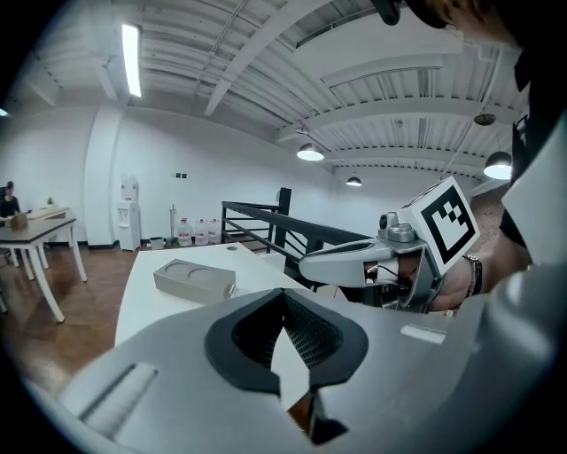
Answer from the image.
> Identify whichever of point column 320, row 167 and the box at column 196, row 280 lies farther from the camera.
point column 320, row 167
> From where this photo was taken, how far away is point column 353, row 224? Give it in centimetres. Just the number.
514.9
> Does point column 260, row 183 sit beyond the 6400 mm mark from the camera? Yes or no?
No.
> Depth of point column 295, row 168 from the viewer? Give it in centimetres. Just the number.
392.7
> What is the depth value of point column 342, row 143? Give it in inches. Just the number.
128.0
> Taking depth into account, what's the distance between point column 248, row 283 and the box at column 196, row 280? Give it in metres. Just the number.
0.192
